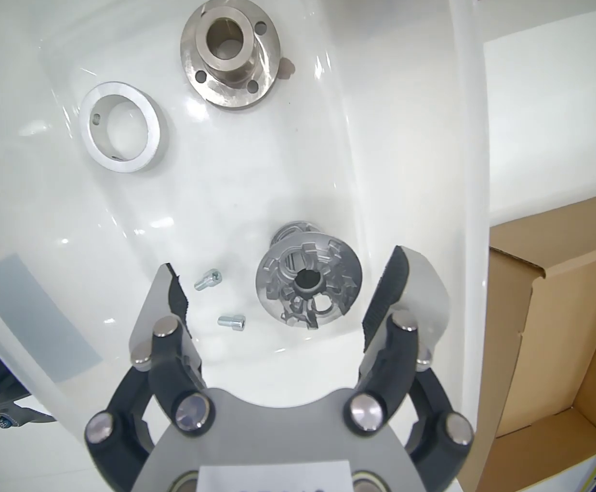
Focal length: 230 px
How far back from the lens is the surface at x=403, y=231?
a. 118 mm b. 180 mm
b
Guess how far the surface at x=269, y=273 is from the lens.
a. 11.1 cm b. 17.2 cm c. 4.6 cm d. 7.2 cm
a
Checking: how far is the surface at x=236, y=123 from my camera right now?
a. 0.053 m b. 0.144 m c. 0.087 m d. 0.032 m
b
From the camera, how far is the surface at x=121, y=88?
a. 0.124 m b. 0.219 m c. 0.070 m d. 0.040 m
a
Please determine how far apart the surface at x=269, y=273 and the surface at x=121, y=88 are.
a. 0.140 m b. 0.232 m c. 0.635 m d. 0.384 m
a
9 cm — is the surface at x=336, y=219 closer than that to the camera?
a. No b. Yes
a
